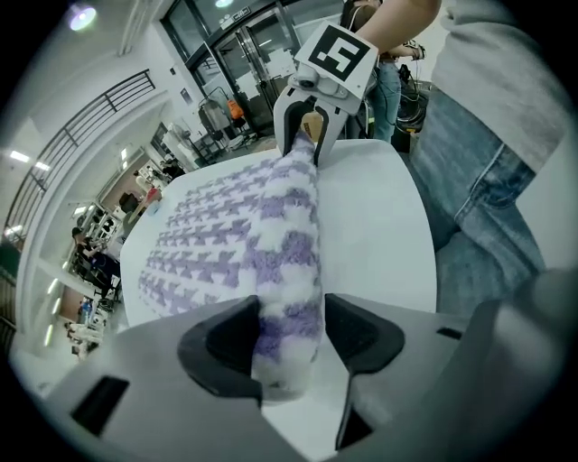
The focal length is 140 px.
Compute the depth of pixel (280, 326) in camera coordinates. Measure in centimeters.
9.4cm.
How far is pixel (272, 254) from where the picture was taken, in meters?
0.116m.
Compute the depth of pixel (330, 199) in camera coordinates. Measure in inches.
6.9in.
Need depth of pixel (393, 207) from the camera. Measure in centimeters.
13.8cm.
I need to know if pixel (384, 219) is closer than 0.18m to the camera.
Yes.
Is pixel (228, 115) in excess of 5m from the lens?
No.
